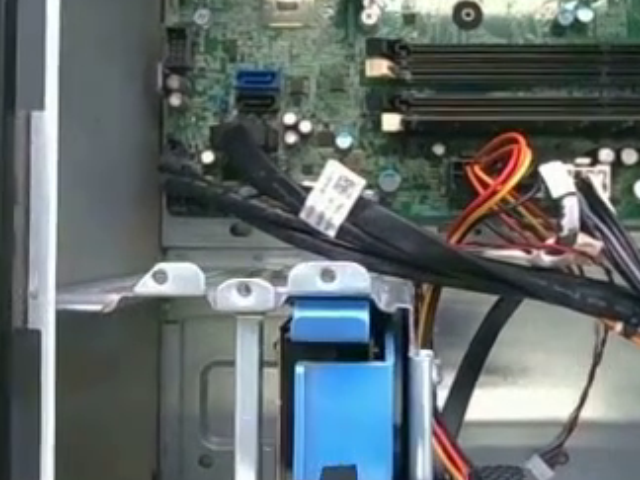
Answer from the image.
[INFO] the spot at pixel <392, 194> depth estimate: 0.306 meters
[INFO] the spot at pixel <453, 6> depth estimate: 0.303 meters
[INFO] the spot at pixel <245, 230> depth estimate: 0.327 meters
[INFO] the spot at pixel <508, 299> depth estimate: 0.274 meters
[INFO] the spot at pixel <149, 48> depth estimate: 0.291 meters
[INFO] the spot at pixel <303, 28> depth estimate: 0.308 meters
